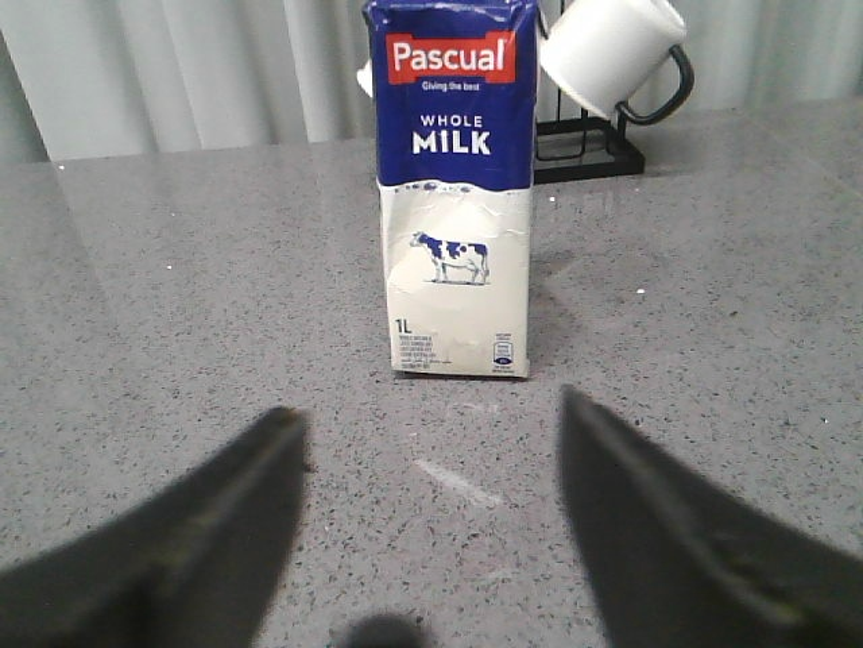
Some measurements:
The gap from the gripper tips to the milk carton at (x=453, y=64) is around 21.0 cm.
